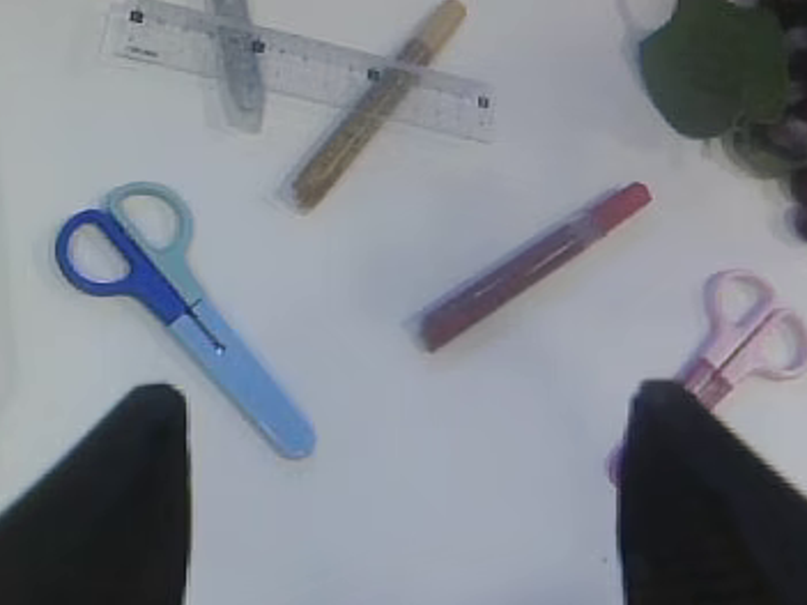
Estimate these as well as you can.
**Going 6.6 in along the direction the fingers point: short of the blue scissors @ <185, 316> still?**
Yes

**Which way should the end effector shift to line up with the blue scissors @ <185, 316>, left or right?**
left

